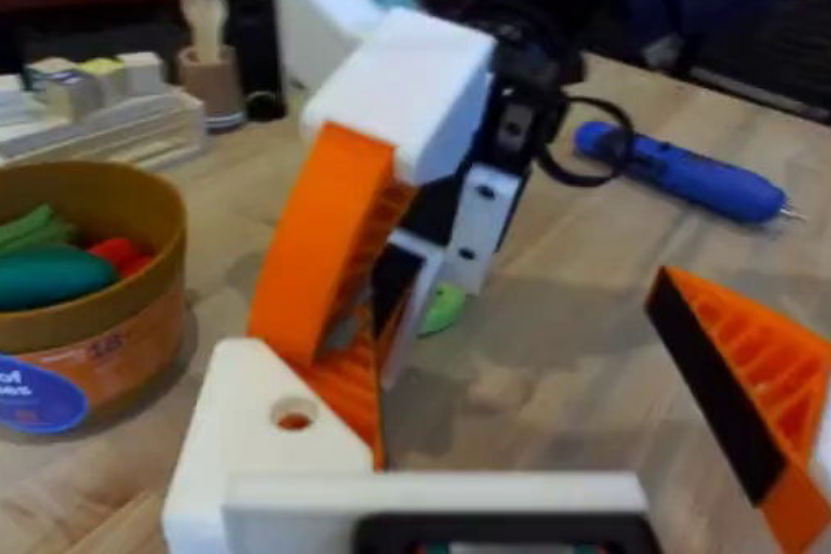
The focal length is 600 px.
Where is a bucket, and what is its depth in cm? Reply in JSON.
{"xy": [51, 366], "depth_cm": 27.4}
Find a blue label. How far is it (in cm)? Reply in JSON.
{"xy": [22, 395], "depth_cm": 28.4}
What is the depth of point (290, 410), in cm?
11.2
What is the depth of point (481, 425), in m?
0.352
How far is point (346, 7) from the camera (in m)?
0.243
